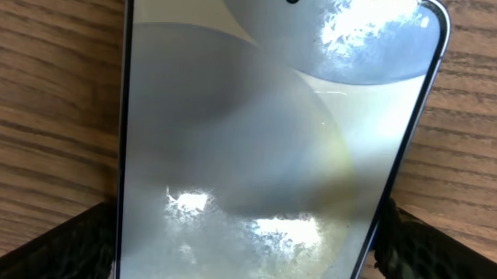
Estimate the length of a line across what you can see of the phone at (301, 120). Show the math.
Physical span: about 7.8 cm
Edge pixels: (122, 113), (414, 126)
Span in the image = sqrt((414 - 122)^2 + (126 - 113)^2) = 292 px
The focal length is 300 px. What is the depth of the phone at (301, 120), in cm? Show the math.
Distance from the camera = focal length * physical span / span in the image = 300 * 7.8 / 292 = 8.0 cm
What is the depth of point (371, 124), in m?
0.079
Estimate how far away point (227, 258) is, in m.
0.093
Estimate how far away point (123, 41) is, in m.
0.075
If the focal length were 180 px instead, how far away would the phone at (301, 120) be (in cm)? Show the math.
Distance from the camera = focal length * physical span / span in the image = 180 * 7.8 / 292 = 4.8 cm
